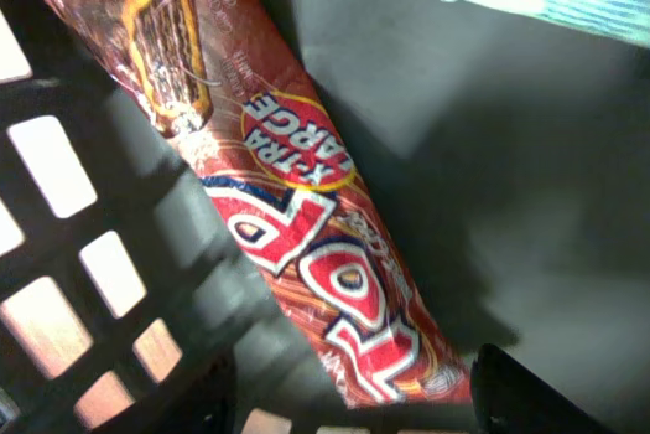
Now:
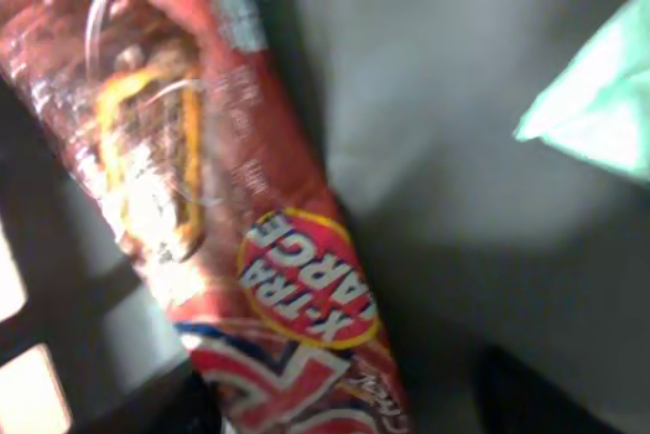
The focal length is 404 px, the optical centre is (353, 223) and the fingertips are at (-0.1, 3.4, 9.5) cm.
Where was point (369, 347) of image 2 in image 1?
[349, 189]
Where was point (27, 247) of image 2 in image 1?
[90, 155]
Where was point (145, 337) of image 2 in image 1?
[187, 224]
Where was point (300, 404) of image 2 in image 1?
[304, 237]
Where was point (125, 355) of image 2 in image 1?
[175, 239]
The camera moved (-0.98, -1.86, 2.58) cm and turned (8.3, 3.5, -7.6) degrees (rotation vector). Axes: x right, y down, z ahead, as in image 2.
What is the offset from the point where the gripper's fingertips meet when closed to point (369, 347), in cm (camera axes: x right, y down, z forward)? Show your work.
In image 1: (349, 189)
Lens distortion: small
With the camera's turn undone = (349, 189) rotated by (-8.3, -3.5, 7.6) degrees = (325, 246)
Shift in y = 246 - 347 = -101 px
Pixels from centre = 246 - 223 = 23 px
Depth = (focal length · move down - pixels from centre · move ahead) / shift = (404 · (-1.86) - 23 · 2.58) / (-101) = (-751.44 - 59.34) / (-101) = -810.78 / (-101) = 8.0 cm
Right of the camera = (x - centre x) · depth / focal length = (369 - 353) · 8.0 / 404 = 0.3 cm
Down from the camera = (y - centre y) · depth / focal length = (347 - 223) · 8.0 / 404 = 2.5 cm
Offset = (right, down, depth) - fingertips = (0.3, 2.5, 8.0) - (-0.1, 3.4, 9.5) = (0.4, -0.9, -1.5) cm
Would the fingertips close on that exact spot? maybe
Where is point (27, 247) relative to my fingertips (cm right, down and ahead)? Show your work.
In image 1: (90, 155)
Lens distortion: small
With the camera's turn undone = (90, 155) rotated by (-8.3, -3.5, 7.6) degrees = (67, 176)
Shift in y = 176 - 247 = -71 px
Pixels from centre = 176 - 223 = -47 px
Depth = (focal length · move down - pixels from centre · move ahead) / shift = (404 · (-1.86) - (-47) · 2.58) / (-71) = (-751.44 - (-121.26)) / (-71) = -630.18 / (-71) = 8.9 cm
Right of the camera = (x - centre x) · depth / focal length = (27 - 353) · 8.9 / 404 = -7.2 cm
Down from the camera = (y - centre y) · depth / focal length = (247 - 223) · 8.9 / 404 = 0.5 cm
Offset = (right, down, depth) - fingertips = (-7.2, 0.5, 8.9) - (-0.1, 3.4, 9.5) = (-7.1, -2.9, -0.6) cm
Would the fingertips close on that exact spot? no
